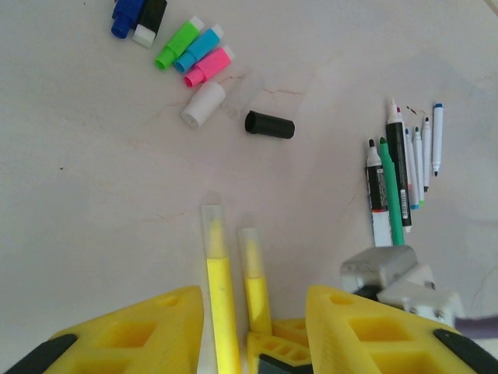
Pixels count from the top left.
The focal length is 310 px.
Rotate this image 180 degrees: would the green highlighter @ (189, 31) then appear higher than the black cap @ (258, 124)?
No.
If this image loads line by line from the bottom up, which of the black cap @ (258, 124) or the pink highlighter @ (220, 58) appears on screen first?
The black cap.
